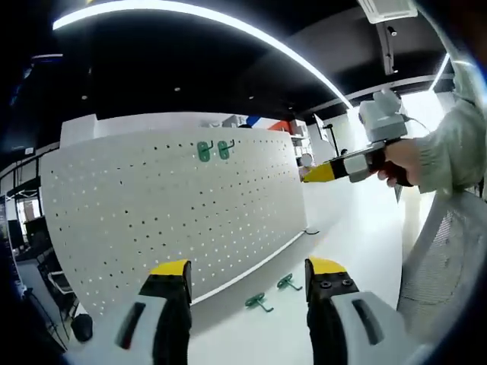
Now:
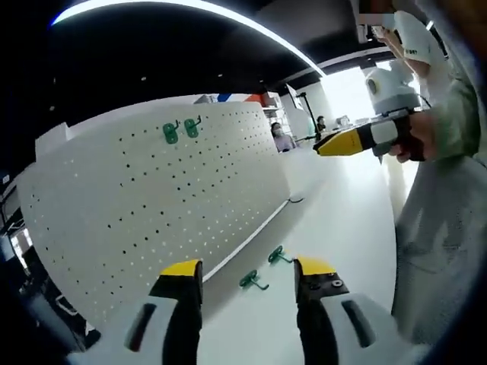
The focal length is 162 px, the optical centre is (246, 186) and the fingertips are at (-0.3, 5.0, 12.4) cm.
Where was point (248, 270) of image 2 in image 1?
[255, 292]
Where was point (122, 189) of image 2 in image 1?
[149, 195]
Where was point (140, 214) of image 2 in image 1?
[162, 221]
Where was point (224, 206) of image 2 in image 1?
[243, 228]
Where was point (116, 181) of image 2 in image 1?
[144, 186]
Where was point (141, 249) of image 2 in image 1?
[157, 254]
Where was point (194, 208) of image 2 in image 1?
[215, 225]
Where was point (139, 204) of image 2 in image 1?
[163, 213]
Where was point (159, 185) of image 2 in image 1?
[185, 199]
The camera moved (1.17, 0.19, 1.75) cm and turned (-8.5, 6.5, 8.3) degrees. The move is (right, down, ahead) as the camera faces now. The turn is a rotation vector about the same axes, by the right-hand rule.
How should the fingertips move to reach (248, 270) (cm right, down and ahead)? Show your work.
Match in image 1: (255, 292)
Lens distortion: too large to triangulate
Depth by eye ≈ 30.3 cm
Right of the camera ≈ 0.3 cm
Down from the camera ≈ 17.6 cm
Offset = (right, down, depth) - fingertips = (0.3, 17.6, 30.3) - (-0.3, 5.0, 12.4) = (0.6, 12.6, 17.9) cm
If I closed now, would that point be between the fingertips? no
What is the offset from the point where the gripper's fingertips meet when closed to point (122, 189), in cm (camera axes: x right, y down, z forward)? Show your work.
Match in image 1: (149, 195)
Lens distortion: too large to triangulate
Depth by eye ≈ 21.3 cm
Right of the camera ≈ -20.9 cm
Down from the camera ≈ 0.6 cm
Offset = (right, down, depth) - fingertips = (-20.9, 0.6, 21.3) - (-0.3, 5.0, 12.4) = (-20.6, -4.4, 8.9) cm
If I closed now, would that point be between the fingertips? no
